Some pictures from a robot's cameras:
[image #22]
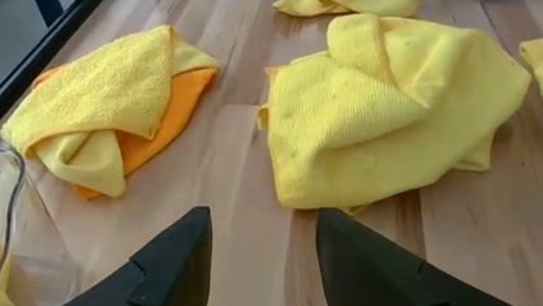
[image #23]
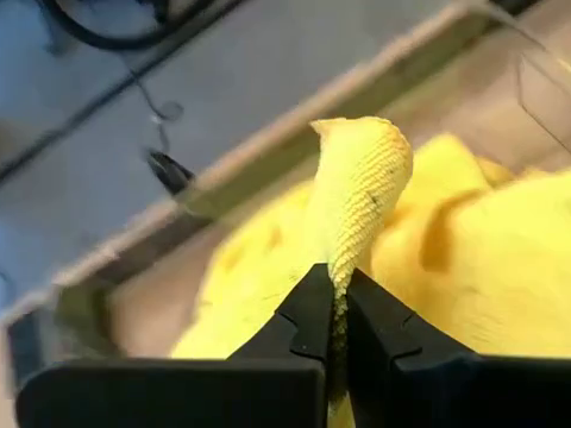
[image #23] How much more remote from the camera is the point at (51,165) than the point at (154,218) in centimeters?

Roughly 145.1 cm farther from the camera.

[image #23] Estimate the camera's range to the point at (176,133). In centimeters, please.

I'd estimate 157.5 cm.

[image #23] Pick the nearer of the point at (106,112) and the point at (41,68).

The point at (106,112) is the nearer one.

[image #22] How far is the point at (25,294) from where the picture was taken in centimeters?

That's 27.7 cm.

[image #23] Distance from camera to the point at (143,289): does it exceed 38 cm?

No.

